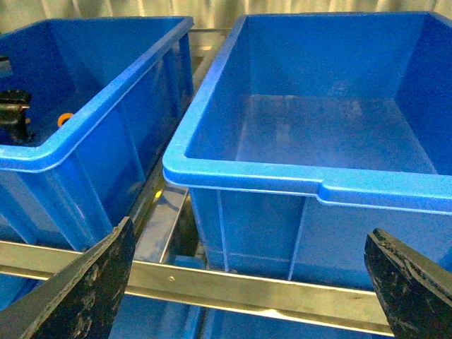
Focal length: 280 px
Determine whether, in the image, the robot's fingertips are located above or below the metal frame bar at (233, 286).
Above

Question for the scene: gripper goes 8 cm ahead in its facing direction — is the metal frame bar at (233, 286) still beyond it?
Yes

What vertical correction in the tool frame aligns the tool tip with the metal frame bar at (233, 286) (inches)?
Down by 7.6 in

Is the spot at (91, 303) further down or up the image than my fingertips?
Down

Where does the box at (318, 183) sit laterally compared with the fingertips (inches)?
Right by 2.1 in

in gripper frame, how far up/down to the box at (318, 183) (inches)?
Down by 1.1 in

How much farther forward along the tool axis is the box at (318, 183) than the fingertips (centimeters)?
Around 8.0 cm

